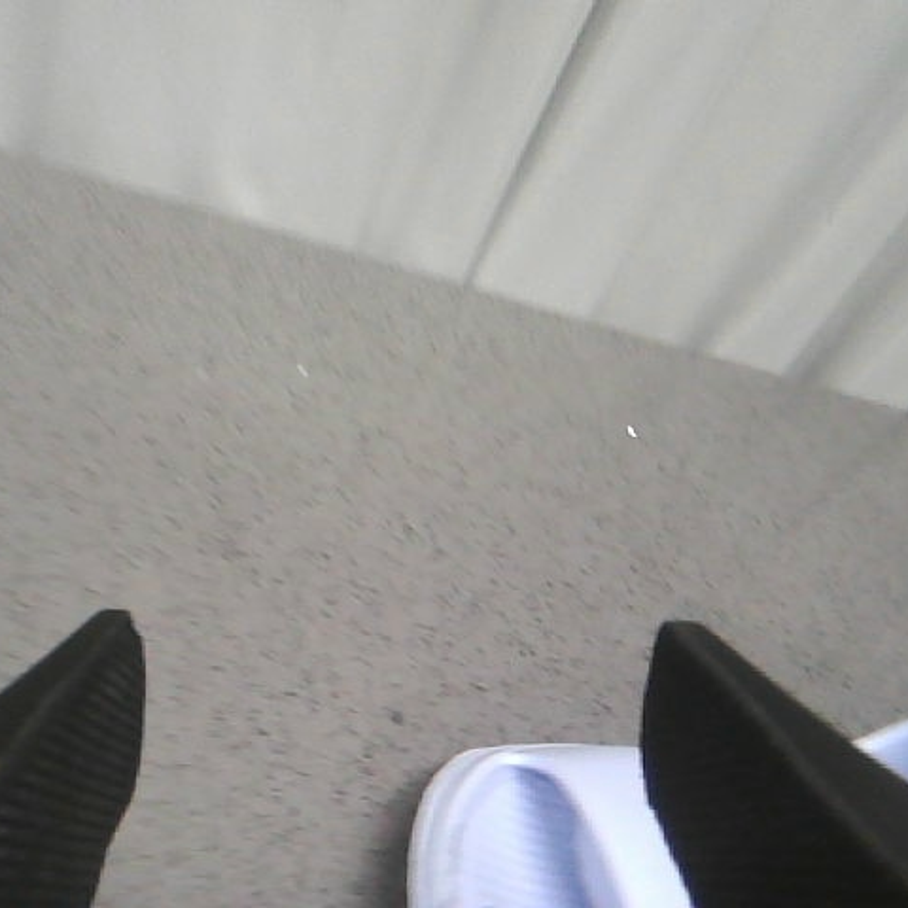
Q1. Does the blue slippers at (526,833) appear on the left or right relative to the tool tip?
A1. right

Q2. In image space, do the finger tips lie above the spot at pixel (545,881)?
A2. yes

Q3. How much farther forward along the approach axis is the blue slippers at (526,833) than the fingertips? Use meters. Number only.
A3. 0.096

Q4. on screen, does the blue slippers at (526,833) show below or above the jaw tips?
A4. below

